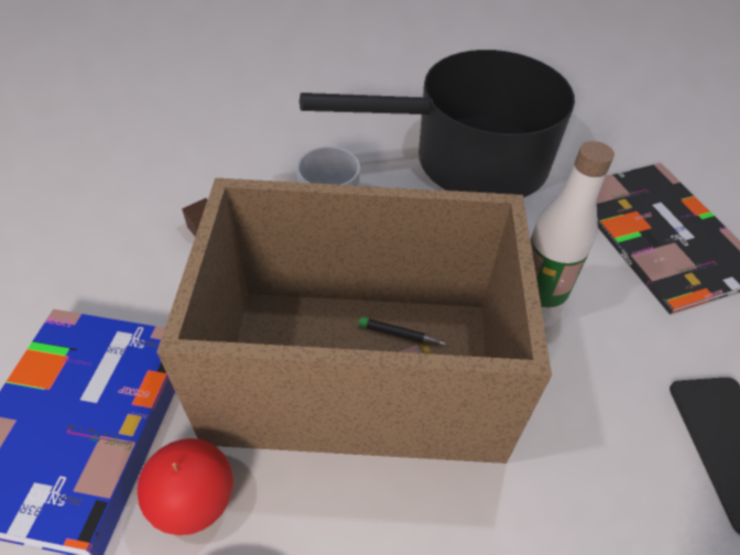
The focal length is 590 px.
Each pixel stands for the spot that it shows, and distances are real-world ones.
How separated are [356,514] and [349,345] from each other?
0.599ft

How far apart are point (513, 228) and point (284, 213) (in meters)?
0.224

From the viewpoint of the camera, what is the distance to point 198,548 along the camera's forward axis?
1.714 ft

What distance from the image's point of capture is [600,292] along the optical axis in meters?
0.718

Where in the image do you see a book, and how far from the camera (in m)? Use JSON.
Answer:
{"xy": [674, 240], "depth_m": 0.761}

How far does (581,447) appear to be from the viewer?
590 mm

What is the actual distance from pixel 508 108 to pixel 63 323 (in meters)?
0.678

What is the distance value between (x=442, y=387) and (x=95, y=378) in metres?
0.350

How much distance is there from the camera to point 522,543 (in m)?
0.531

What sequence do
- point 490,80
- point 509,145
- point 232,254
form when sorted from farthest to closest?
point 490,80
point 509,145
point 232,254

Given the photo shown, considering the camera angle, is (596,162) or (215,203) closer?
(596,162)

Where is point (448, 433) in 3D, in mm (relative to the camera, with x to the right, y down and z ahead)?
(71, 140, 533)

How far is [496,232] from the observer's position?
1.963ft

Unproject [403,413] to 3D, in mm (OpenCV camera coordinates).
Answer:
(29, 117, 508)

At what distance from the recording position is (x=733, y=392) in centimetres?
62.5

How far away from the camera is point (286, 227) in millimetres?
609

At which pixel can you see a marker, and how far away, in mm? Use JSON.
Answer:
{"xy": [398, 330], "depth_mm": 657}

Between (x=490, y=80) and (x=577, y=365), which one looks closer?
(x=577, y=365)

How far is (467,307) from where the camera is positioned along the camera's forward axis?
69.4 centimetres

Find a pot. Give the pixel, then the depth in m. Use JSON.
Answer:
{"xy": [483, 105], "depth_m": 0.915}
